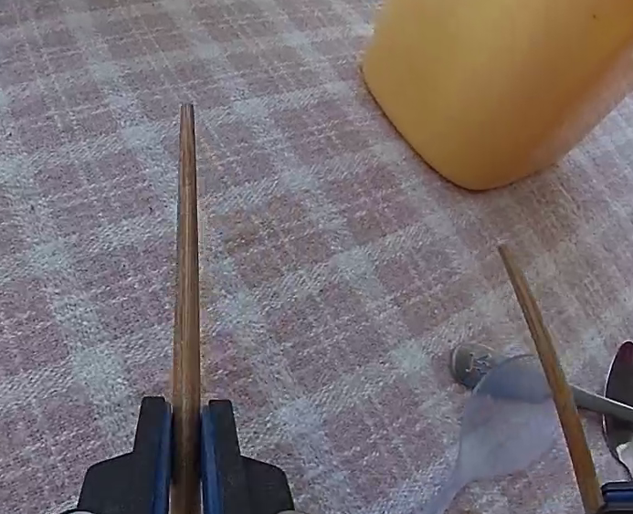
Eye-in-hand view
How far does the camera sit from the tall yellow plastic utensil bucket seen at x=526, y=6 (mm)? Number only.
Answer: 172
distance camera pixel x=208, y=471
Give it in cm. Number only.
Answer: 9.3
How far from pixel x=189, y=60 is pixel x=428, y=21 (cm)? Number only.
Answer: 10.3
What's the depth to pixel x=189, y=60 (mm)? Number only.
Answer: 230
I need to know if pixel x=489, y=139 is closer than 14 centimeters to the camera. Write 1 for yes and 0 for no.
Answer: 0
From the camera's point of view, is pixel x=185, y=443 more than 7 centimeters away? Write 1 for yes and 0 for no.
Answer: 1
